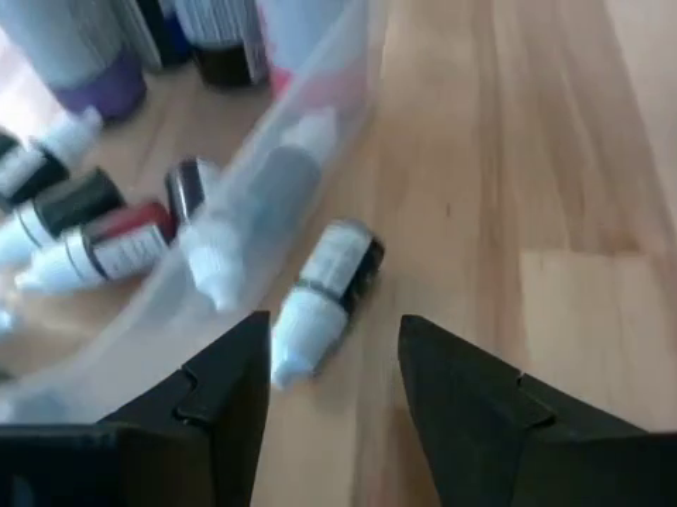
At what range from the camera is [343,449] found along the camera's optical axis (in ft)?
0.404

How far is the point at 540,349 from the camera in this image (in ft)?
0.438

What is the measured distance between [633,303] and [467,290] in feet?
0.152

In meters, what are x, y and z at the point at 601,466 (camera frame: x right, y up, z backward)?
(0.027, -0.022, -0.050)

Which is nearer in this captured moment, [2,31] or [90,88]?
[90,88]

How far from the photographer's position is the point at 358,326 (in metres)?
0.142

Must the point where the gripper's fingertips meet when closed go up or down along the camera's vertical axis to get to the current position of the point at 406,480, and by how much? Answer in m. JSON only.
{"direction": "down", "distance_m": 0.038}

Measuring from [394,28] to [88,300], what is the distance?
0.600 ft

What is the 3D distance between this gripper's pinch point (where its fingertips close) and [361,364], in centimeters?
2.9

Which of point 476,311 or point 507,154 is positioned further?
point 507,154

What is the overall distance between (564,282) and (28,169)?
0.185 m

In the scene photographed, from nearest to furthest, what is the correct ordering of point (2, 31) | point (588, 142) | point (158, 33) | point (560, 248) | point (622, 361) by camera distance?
point (622, 361), point (560, 248), point (588, 142), point (158, 33), point (2, 31)

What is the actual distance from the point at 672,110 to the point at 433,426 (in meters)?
0.162

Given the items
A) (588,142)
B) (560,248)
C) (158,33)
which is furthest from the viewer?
(158,33)

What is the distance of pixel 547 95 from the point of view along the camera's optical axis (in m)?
0.188

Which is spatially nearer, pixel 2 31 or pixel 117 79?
pixel 117 79

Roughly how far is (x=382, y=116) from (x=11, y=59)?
0.713 feet

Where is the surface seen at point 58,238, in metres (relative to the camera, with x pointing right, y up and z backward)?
(-0.093, 0.005, -0.145)

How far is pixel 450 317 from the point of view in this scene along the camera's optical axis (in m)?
0.141

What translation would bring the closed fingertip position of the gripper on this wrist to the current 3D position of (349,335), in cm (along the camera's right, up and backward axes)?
(0.2, -0.5, -3.0)

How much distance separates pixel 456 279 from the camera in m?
0.147

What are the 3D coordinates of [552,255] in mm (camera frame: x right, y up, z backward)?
(67, -1, -149)

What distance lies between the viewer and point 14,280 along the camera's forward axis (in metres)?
0.159

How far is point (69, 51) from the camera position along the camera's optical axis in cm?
17.2

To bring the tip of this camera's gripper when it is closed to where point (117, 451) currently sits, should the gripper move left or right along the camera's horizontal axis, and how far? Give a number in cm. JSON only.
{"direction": "left", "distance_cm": 1.8}

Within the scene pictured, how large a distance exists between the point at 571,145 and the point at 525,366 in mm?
89

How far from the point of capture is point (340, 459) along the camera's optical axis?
0.122m
